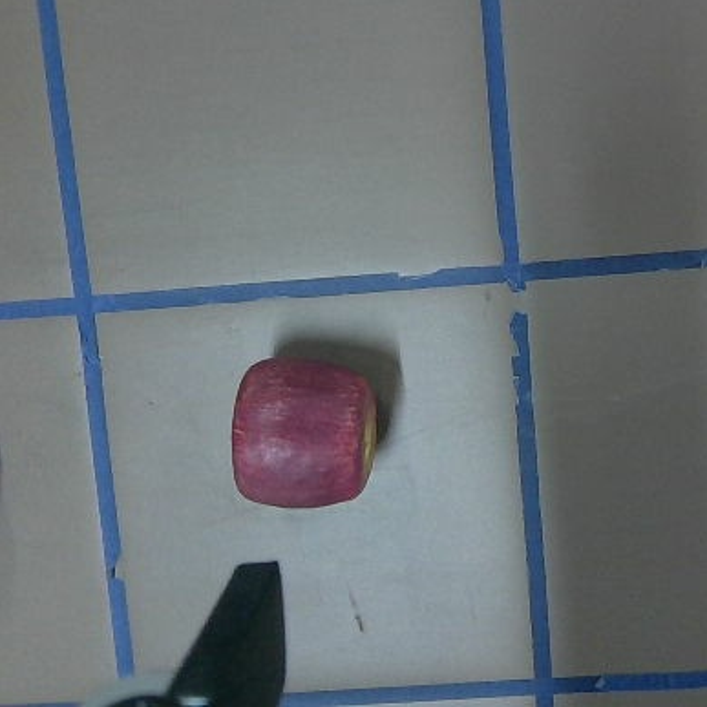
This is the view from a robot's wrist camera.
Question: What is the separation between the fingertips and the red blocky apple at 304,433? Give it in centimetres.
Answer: 26.4 centimetres

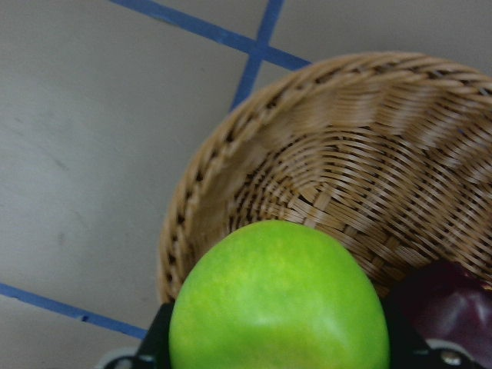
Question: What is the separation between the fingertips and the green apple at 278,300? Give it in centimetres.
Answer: 3.3 centimetres

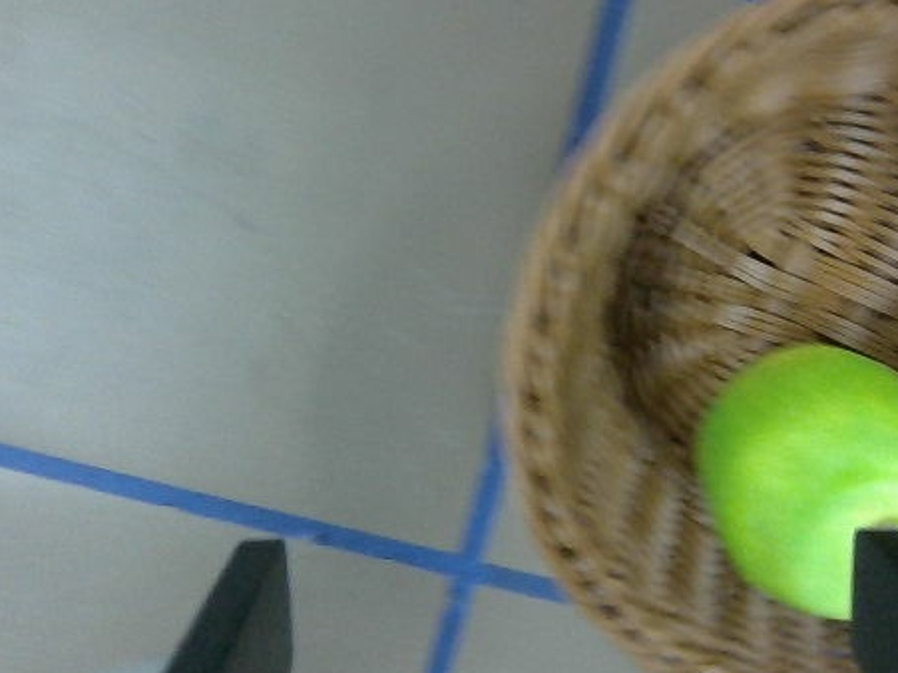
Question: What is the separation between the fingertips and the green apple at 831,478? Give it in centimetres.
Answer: 14.5 centimetres

